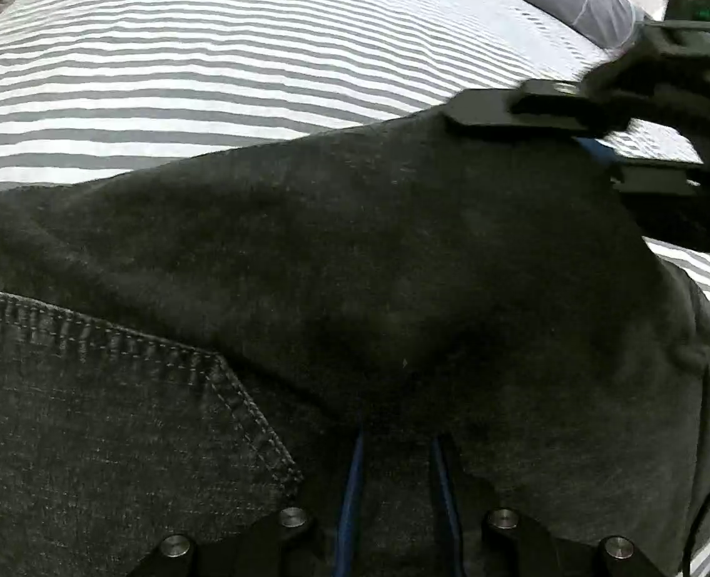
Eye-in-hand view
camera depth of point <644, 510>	11.8 cm
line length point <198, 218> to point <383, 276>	6.4 cm
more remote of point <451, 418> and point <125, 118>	point <125, 118>
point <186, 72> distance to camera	18.0 cm
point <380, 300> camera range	12.2 cm
